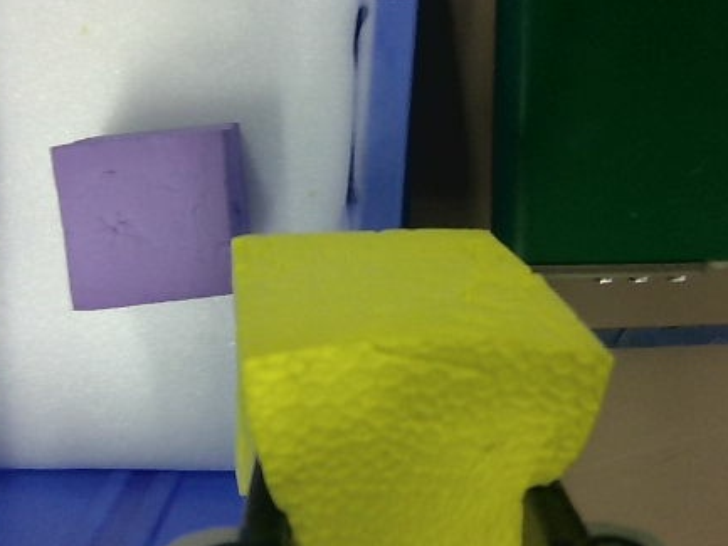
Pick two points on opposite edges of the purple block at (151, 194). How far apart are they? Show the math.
Real size ≈ 6.2 cm
Endpoints: (145, 133), (163, 302)
Apparent size = √((163 - 145)² + (302 - 133)²) = 170 px
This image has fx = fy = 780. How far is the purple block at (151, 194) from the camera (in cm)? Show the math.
Depth = focal length · real size / apparent size = 780 · 6.2 / 170 = 28.4 cm
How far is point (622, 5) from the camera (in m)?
0.284
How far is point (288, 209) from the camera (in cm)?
33.4
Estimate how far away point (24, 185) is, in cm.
33.3
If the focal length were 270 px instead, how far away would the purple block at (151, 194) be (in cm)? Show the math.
Depth = focal length · real size / apparent size = 270 · 6.2 / 170 = 9.8 cm
